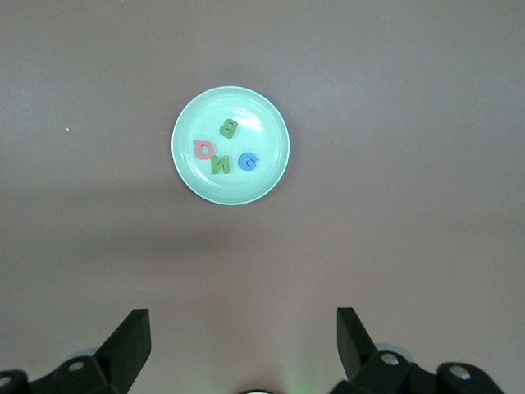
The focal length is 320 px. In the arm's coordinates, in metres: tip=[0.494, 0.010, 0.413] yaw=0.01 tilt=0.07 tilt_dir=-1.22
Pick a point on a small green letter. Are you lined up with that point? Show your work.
Small green letter: pixel (228, 129)
Where the gripper would land: (250, 189)
Error right in the image ~ -0.036 m
Error up in the image ~ 0.105 m
Image right, in the arm's axes = (cos(yaw), sin(yaw)) = (cos(0.01), sin(0.01)) = (1.000, 0.010)
Image up, in the arm's axes = (-sin(yaw), cos(yaw)) = (-0.010, 1.000)
Move = error right * image right + error up * image up = -0.036 * (1.000, 0.010) + 0.105 * (-0.010, 1.000) = (-0.037, 0.105) m
Target = tip + move = (0.494, 0.010) + (-0.037, 0.105) = (0.457, 0.115) m
Length of the move = sqrt((-0.037)**2 + 0.105**2) = 0.111 m
Lined up (within 0.02 m)? 0.111 >= 0.02, so no
